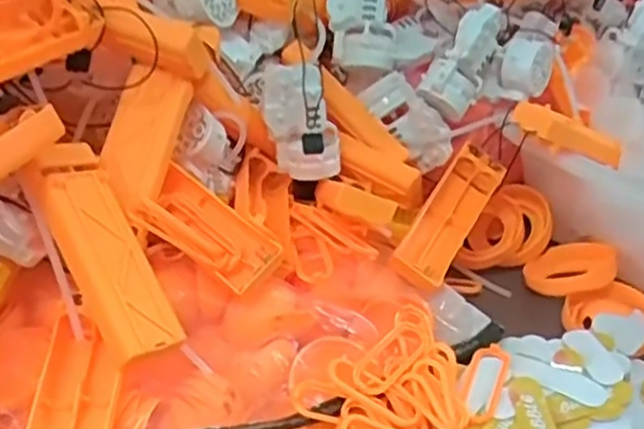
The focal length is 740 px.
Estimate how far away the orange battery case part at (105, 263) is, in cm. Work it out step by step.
Endpoints: (60, 172), (151, 352)
Actual size ≈ 9.2 cm
Apparent size = √((151 - 60)² + (352 - 172)²) = 202 px
Distance = focal length × actual size / apparent size = 740 × 9.2 / 202 = 33.7 cm
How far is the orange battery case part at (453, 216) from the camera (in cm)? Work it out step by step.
Endpoints: (487, 156), (407, 281)
Actual size ≈ 9.3 cm
Apparent size = √((487 - 407)² + (281 - 156)²) = 148 px
Distance = focal length × actual size / apparent size = 740 × 9.3 / 148 = 46.5 cm
